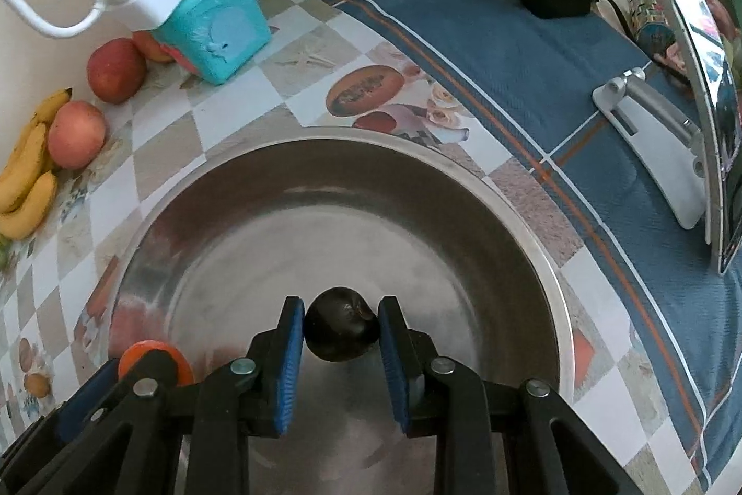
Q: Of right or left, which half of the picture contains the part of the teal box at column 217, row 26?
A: left
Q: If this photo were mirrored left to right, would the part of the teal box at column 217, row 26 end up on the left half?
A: no
